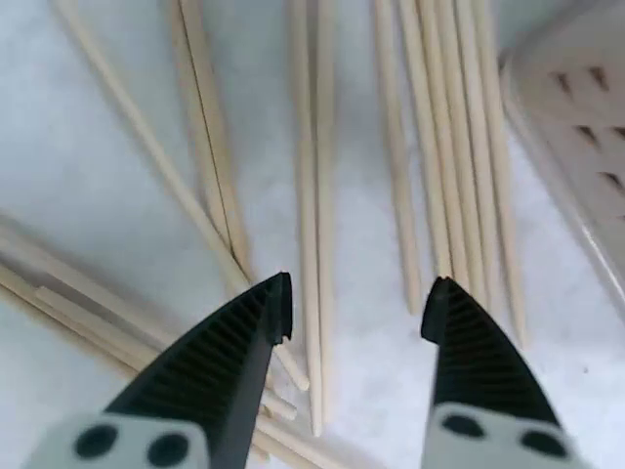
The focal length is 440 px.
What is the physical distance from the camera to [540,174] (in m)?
0.16

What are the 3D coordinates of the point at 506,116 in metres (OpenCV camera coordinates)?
(0.066, -0.042, 0.157)

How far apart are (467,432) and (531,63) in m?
0.11

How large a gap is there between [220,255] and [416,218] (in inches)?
2.87

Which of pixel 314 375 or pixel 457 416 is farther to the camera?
pixel 314 375

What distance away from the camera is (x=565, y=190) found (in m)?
0.16

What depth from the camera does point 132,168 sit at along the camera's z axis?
0.512 ft

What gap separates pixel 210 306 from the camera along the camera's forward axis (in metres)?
0.17

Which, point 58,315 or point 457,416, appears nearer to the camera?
point 457,416

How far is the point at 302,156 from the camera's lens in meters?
0.16

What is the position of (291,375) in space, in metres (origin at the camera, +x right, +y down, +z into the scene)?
(-0.012, 0.056, 0.176)

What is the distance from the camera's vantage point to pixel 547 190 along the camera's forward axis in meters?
0.16

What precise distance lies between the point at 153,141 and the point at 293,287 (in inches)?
2.86

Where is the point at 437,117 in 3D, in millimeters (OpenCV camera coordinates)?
(40, -41, 153)

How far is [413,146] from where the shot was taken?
0.16m

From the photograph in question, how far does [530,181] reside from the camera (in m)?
0.16

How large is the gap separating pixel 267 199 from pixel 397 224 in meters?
0.05

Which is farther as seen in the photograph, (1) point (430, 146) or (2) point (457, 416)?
(1) point (430, 146)

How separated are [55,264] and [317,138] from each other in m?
0.11

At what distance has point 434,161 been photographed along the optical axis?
0.512 ft

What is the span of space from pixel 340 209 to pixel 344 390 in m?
0.07
